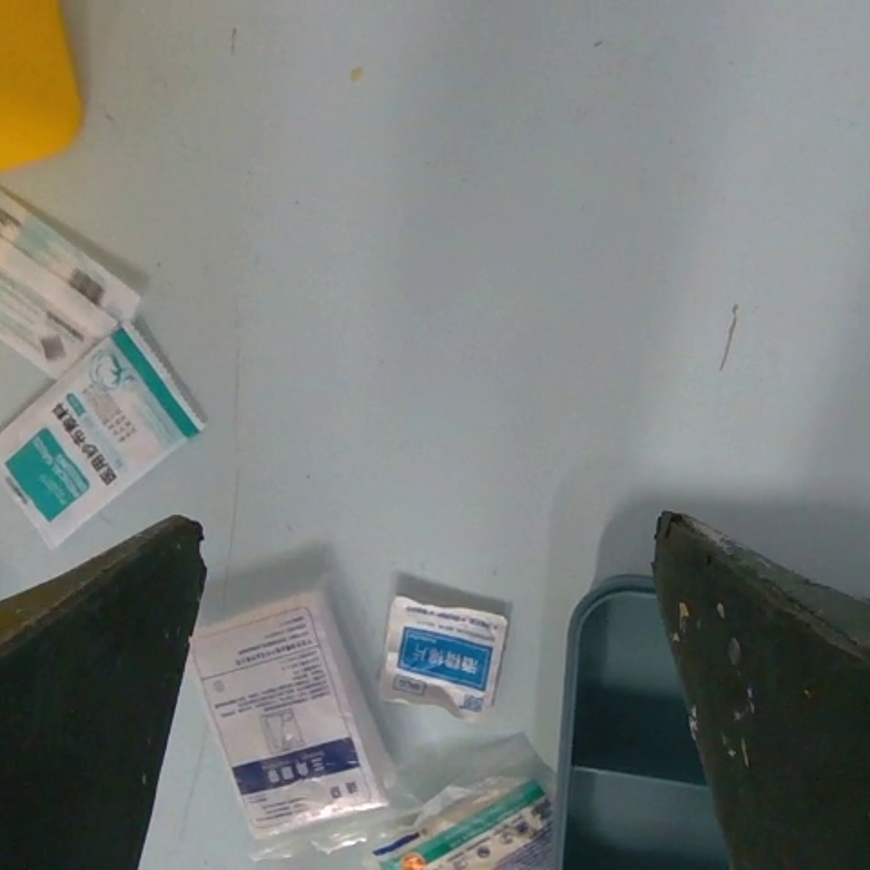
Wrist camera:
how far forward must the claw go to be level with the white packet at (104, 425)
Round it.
That'd be 15 cm.
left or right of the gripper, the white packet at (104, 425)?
Left, that's it.
